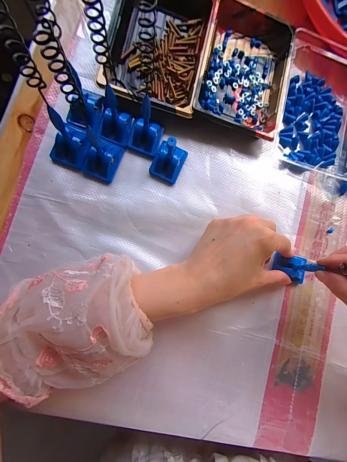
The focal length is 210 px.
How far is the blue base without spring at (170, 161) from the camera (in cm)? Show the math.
Opposite edges: (175, 138), (157, 179)
True size ≈ 5.2 cm
Size in pixels = √((175 - 157)² + (179 - 138)²) = 45 px
Depth = focal length · true size / size in pixels = 210 · 5.2 / 45 = 24.3 cm
